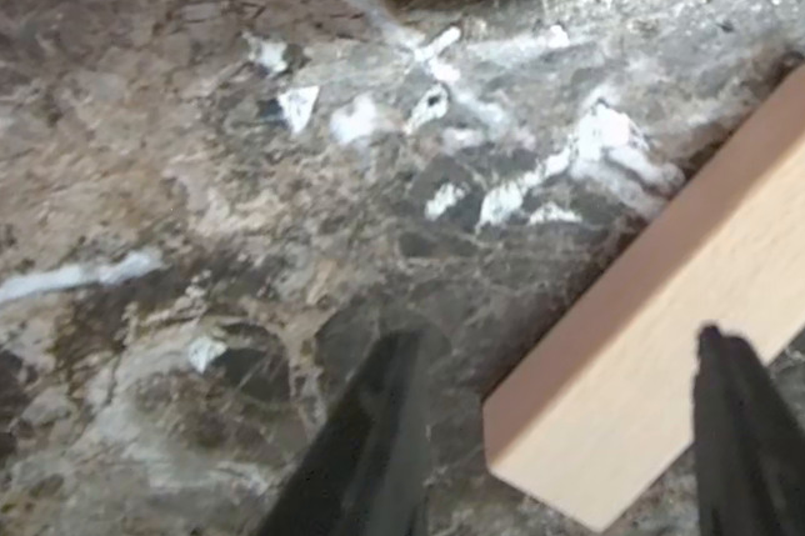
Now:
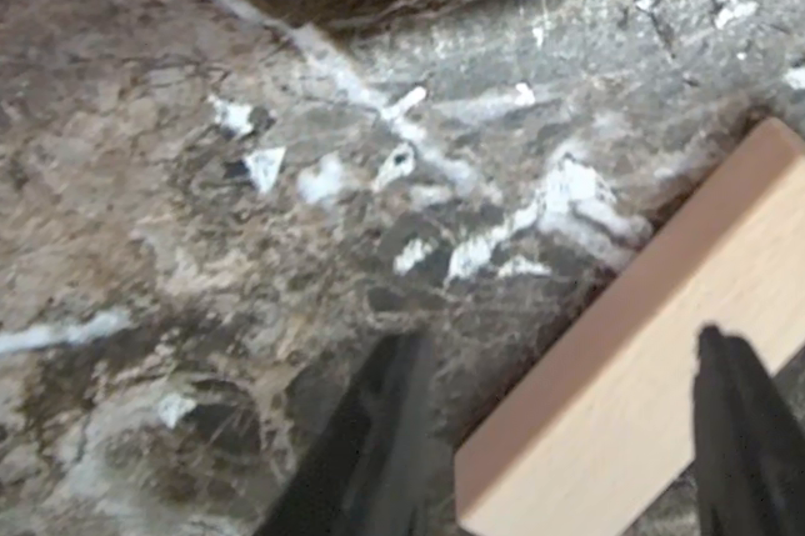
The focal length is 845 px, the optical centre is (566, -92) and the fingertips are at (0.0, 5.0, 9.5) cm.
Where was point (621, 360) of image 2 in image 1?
[651, 310]
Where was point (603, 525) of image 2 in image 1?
[630, 477]
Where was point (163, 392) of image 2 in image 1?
[193, 336]
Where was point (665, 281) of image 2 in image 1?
[695, 231]
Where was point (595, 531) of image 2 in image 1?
[623, 484]
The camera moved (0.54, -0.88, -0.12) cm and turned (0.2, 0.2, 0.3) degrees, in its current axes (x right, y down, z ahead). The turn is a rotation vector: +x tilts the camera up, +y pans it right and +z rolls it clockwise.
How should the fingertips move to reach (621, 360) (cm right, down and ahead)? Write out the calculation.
In image 1: (651, 310)
Lens distortion: small, but non-square pixels can throw off triangulation
Estimated depth ≈ 14.8 cm
Right of the camera ≈ 1.0 cm
Down from the camera ≈ 7.4 cm
From the fingertips = (right, down, depth) - fingertips = (1.0, 7.4, 14.8) - (0.0, 5.0, 9.5) = (1.0, 2.4, 5.3) cm
Between the fingers? no
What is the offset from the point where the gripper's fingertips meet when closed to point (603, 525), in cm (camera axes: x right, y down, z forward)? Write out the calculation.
In image 1: (630, 477)
Lens distortion: small
Corrected for the turn = (630, 477) rotated by (-0.2, -0.2, -0.3) degrees = (630, 481)
Shift in y = 481 - 525 = -44 px
Pixels from centre = 481 - (-92) = 573 px
Depth = (focal length * move down - pixels from centre * move ahead) / shift = (845 * (-0.88) - 573 * (-0.12)) / (-44) = (-743.6 - (-68.76)) / (-44) = -674.84 / (-44) = 15.3 cm
Right of the camera ≈ 0.7 cm
Down from the camera ≈ 10.5 cm
From the fingertips = (right, down, depth) - fingertips = (0.7, 10.5, 15.3) - (0.0, 5.0, 9.5) = (0.7, 5.5, 5.8) cm
Between the fingers? no
